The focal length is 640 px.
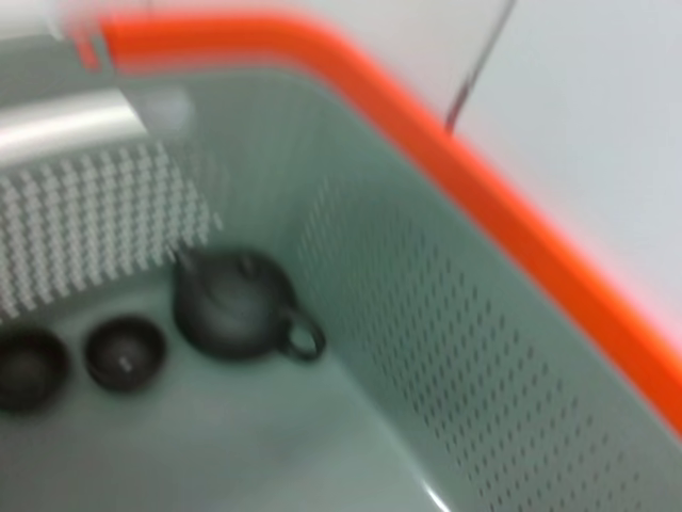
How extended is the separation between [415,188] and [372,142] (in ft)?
0.116

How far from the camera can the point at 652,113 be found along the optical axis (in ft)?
0.862

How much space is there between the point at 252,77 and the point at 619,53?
0.608 feet

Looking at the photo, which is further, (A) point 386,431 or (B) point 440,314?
(A) point 386,431

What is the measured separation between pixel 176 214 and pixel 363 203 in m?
0.118

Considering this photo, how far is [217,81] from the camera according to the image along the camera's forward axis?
348mm

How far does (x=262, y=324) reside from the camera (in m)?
0.396

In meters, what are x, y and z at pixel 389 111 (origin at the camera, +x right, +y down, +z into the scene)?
(0.022, -0.076, 0.338)

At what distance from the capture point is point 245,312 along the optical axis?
387 millimetres

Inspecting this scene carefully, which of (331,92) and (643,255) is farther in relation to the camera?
(331,92)

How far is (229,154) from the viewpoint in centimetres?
38.7

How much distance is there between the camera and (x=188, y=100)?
0.349 metres

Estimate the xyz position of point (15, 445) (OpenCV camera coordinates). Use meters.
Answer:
(-0.170, 0.096, 0.334)

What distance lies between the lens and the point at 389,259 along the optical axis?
36.4 cm

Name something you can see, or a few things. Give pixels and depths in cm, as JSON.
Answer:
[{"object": "bin", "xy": [426, 353], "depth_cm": 36.5}, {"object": "black teapot", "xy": [236, 304], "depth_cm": 38.4}]

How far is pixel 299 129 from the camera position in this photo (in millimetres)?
375

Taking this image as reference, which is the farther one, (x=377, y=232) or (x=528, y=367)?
(x=377, y=232)

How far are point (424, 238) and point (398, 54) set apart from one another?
0.102 meters
